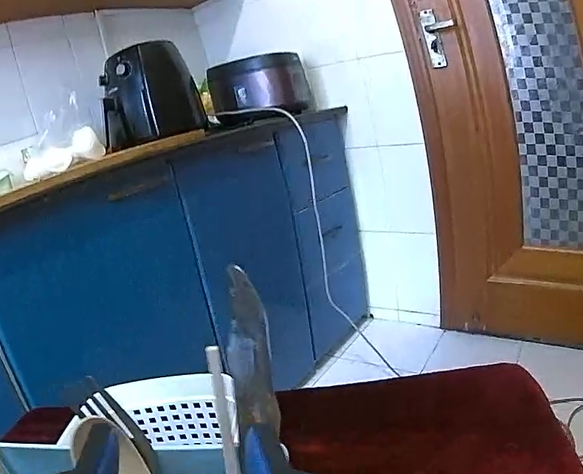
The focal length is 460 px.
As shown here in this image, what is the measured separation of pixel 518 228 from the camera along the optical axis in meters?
1.289

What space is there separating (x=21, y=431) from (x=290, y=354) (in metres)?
0.934

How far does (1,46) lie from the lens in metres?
1.036

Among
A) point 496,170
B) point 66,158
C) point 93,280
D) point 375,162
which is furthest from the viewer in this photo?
point 375,162

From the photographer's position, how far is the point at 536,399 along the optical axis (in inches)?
13.59

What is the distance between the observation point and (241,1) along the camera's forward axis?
5.059 feet

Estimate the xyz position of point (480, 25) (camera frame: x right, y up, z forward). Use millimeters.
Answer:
(579, 624, 1141)

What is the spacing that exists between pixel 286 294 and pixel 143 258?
50.1 centimetres

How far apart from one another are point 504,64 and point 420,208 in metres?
0.564

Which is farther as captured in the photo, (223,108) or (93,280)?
(223,108)

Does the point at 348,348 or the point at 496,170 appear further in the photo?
the point at 348,348

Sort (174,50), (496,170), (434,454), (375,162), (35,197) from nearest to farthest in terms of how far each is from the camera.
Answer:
(434,454) < (35,197) < (174,50) < (496,170) < (375,162)

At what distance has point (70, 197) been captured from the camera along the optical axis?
0.720 m

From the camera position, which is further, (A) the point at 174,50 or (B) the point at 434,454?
(A) the point at 174,50

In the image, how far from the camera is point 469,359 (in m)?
1.354

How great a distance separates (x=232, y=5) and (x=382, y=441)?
64.56 inches

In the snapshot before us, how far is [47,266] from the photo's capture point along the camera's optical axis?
2.237 feet

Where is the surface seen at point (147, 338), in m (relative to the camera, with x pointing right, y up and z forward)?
(-0.288, -0.202, 0.859)

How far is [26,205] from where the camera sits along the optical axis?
0.649 m

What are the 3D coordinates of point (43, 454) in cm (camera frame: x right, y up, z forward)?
(-11.5, -10.2, 17.3)

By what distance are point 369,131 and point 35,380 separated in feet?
4.098

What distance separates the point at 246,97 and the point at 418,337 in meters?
0.978

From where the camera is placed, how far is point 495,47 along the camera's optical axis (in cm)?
114.6
